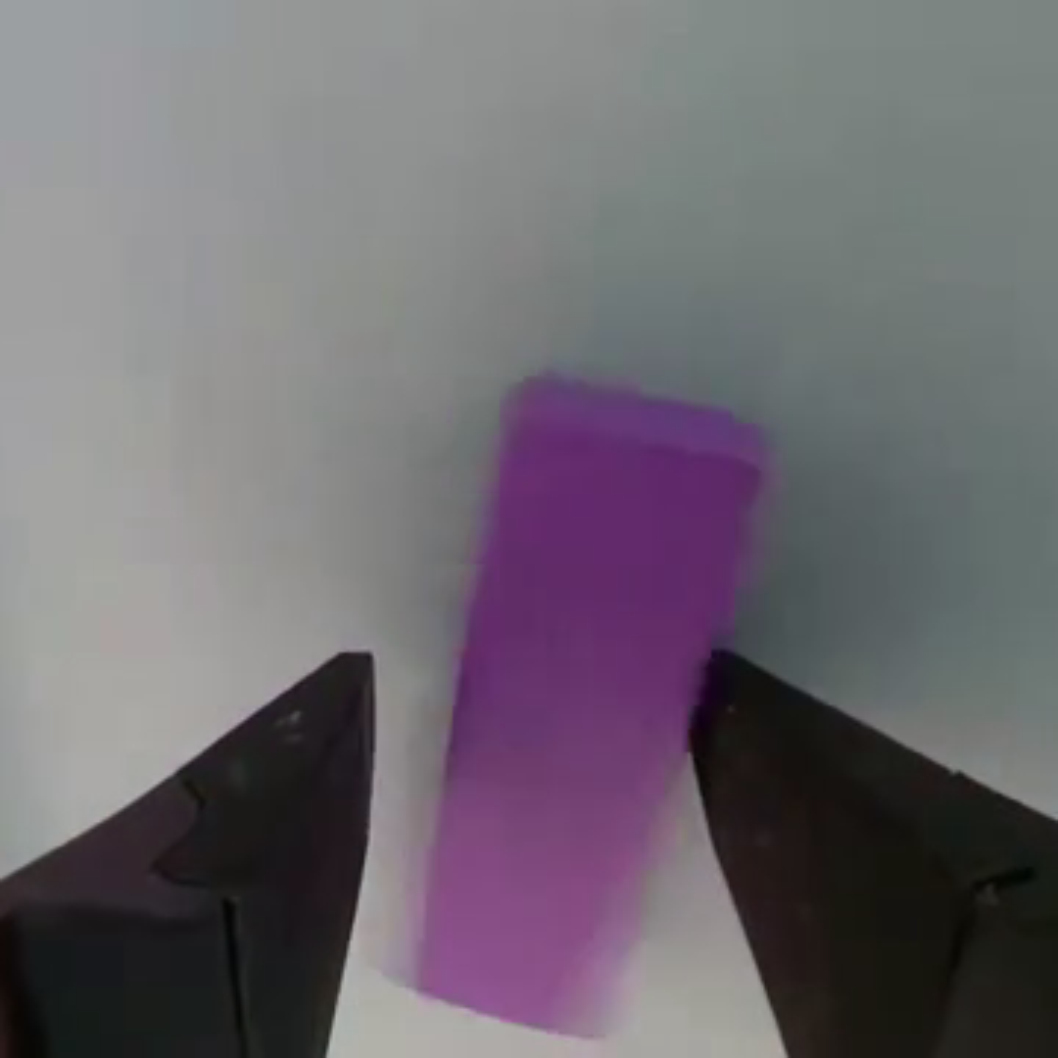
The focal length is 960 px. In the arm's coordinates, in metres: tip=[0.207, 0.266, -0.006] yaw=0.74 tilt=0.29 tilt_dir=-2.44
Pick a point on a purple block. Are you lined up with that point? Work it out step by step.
Purple block: at (633, 471)
Going straight down, the gripper lands at: (548, 704)
Offset right in the picture ~ 0.009 m
Offset up in the picture ~ 0.031 m
Picture right, in the arm's axes = (cos(yaw), sin(yaw)) = (cos(0.74), sin(0.74)) = (0.738, 0.674)
Picture up, in the arm's axes = (-sin(yaw), cos(yaw)) = (-0.674, 0.738)
Move = offset right * picture right + offset up * picture up = 0.009 * (0.738, 0.674) + 0.031 * (-0.674, 0.738) = (-0.014, 0.029) m
New position = tip + move = (0.207, 0.266) + (-0.014, 0.029) = (0.193, 0.295) m
Distance to move = sqrt((-0.014)**2 + 0.029**2) = 0.032 m
Lined up (within 0.02 m)? 0.032 >= 0.02, so no
